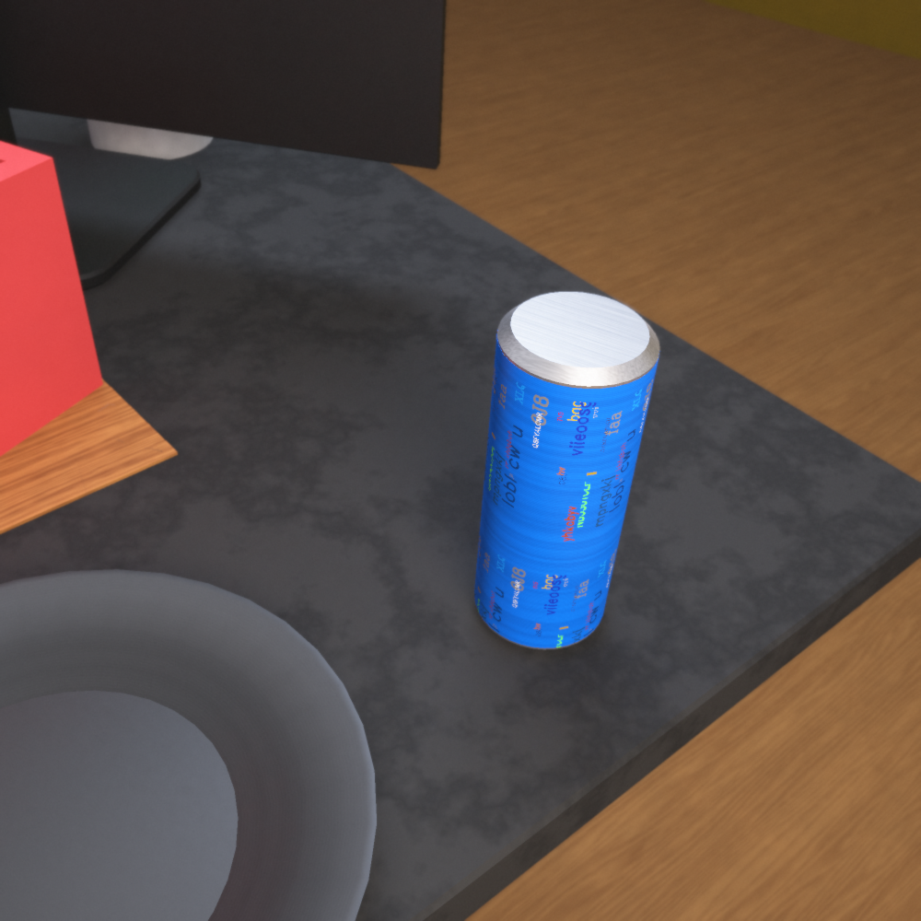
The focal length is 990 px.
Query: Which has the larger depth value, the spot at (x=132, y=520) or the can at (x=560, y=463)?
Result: the spot at (x=132, y=520)
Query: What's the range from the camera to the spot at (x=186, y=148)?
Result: about 71.7 cm
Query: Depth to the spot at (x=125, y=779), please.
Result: about 33.4 cm
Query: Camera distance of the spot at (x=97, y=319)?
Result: about 55.2 cm
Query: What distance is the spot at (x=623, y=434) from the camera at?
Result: about 32.3 cm
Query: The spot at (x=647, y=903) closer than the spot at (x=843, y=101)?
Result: yes
